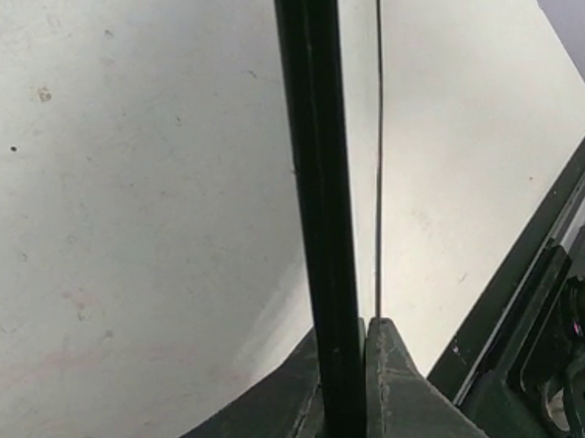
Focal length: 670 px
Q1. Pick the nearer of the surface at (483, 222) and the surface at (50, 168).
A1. the surface at (50, 168)

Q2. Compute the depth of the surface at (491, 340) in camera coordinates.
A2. approximately 37.3 centimeters

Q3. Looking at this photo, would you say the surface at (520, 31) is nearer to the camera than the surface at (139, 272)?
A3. nope

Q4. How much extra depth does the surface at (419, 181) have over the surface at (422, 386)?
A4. approximately 28.0 centimeters

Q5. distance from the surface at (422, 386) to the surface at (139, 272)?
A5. approximately 16.9 centimeters

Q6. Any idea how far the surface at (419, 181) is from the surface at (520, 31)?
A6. approximately 24.3 centimeters

